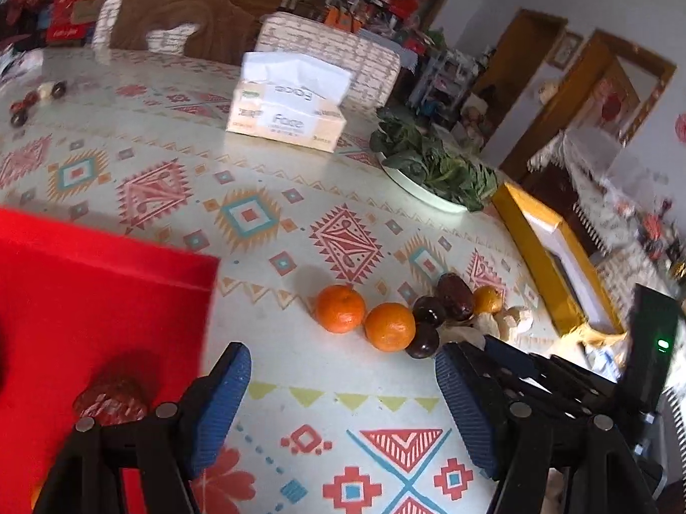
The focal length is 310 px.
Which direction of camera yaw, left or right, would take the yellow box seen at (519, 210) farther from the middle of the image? left
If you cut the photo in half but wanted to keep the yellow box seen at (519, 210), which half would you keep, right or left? right
